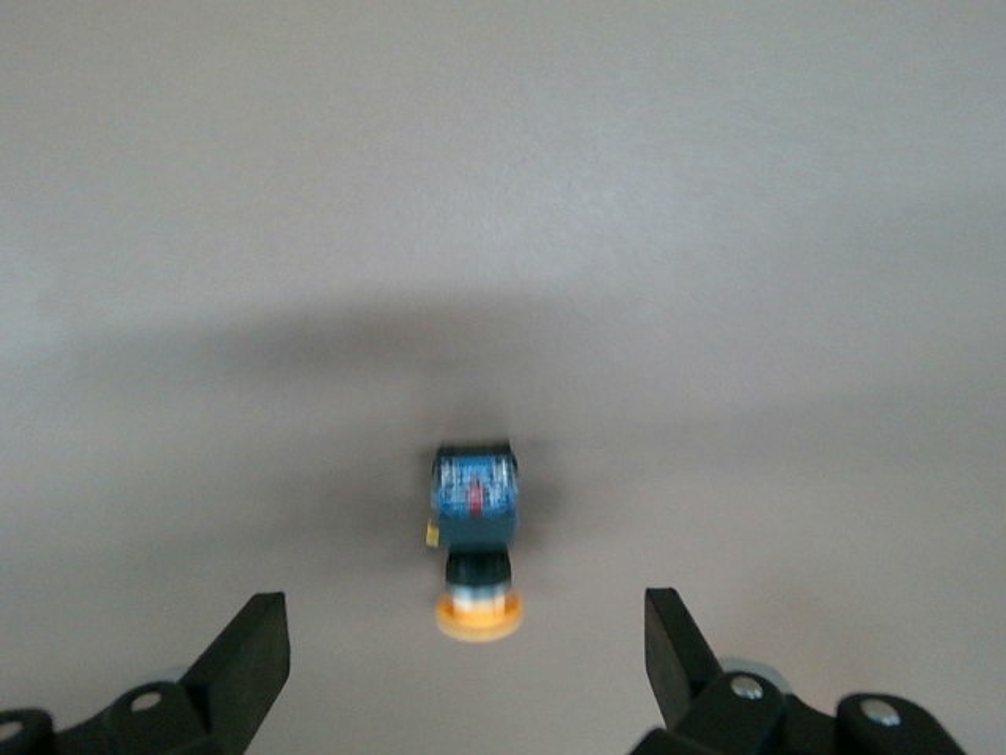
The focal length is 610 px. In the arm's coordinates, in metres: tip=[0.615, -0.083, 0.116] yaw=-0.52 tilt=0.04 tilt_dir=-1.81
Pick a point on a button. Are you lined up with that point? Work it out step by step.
Button: pixel (480, 618)
Spot straight below the gripper: (476, 490)
Error right in the image ≈ 0.000 m
Error up in the image ≈ -0.056 m
Image right, in the arm's axes = (cos(yaw), sin(yaw)) = (cos(-0.52), sin(-0.52)) = (0.868, -0.497)
Image up, in the arm's axes = (-sin(yaw), cos(yaw)) = (0.497, 0.868)
Move = error right × image right + error up × image up = 0.000 × (0.868, -0.497) + (-0.056) × (0.497, 0.868) = (-0.028, -0.049) m
New position = tip + move = (0.615, -0.083) + (-0.028, -0.049) = (0.587, -0.132) m
Length of the move = √((-0.028)² + (-0.049)²) = 0.056 m
Lined up (within 0.02 m)? 0.056 ≥ 0.02, so no
